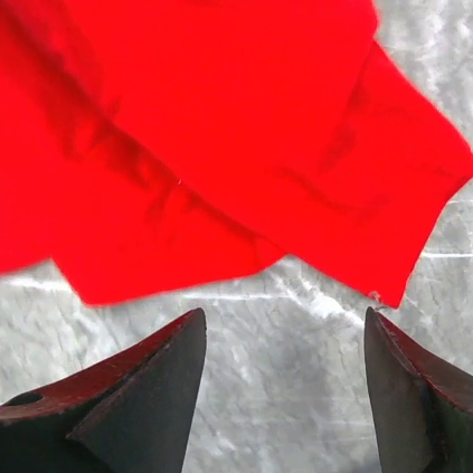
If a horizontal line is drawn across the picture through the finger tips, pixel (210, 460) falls below it.
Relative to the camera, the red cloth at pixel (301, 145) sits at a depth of 22.0 centimeters.
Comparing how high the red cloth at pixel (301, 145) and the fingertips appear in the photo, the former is higher.
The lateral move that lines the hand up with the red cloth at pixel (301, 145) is 0.6 centimeters to the right.
